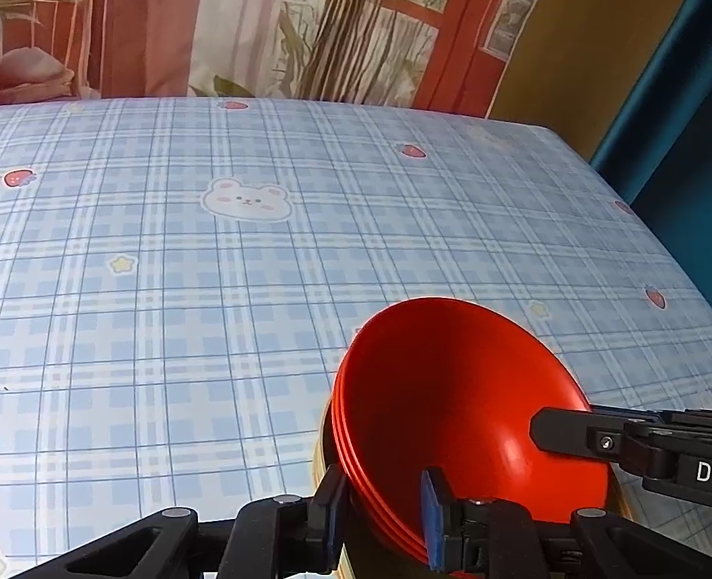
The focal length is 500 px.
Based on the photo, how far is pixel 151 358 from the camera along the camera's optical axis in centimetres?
23.4

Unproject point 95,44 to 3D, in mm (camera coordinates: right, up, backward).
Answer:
(-321, 310, -505)

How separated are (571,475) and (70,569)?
15.9 centimetres

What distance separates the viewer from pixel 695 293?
42.2cm

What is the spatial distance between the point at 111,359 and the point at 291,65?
0.47 meters

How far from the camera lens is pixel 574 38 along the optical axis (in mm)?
584

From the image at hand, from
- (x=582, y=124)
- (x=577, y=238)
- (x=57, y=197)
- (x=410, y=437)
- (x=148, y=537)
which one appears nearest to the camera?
(x=148, y=537)

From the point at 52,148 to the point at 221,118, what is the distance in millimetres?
158

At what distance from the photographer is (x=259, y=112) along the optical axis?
0.46 m

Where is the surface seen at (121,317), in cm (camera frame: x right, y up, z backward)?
(-12.6, -1.2, -24.7)

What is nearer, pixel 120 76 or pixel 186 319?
pixel 186 319

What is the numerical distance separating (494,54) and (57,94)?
1.852 feet

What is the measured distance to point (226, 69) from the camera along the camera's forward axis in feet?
1.85

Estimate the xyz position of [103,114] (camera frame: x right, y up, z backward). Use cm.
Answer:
(-23.6, 16.9, -40.6)

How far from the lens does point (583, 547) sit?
0.07 meters

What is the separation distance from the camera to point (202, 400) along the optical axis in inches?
8.77

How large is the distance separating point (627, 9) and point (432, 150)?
1.354 feet

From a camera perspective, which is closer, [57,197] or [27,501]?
[27,501]

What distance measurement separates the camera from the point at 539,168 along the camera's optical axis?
0.51 metres

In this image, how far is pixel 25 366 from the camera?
0.691ft

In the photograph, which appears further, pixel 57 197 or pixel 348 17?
pixel 348 17

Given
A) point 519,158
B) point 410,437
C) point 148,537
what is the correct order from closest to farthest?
point 148,537 < point 410,437 < point 519,158

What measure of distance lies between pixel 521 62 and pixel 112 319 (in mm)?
596
